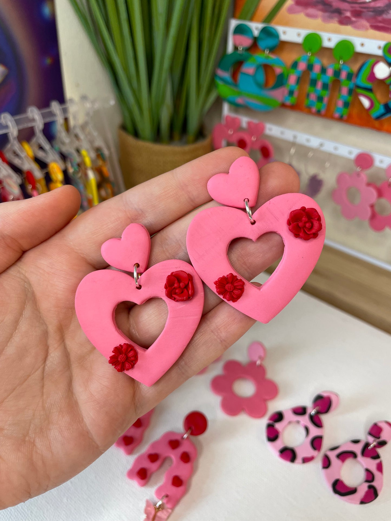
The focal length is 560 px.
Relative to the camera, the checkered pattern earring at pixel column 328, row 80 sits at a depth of 14.3 inches.
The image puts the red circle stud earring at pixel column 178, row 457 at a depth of 11.6 inches.
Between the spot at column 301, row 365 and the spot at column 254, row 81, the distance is 7.7 inches.
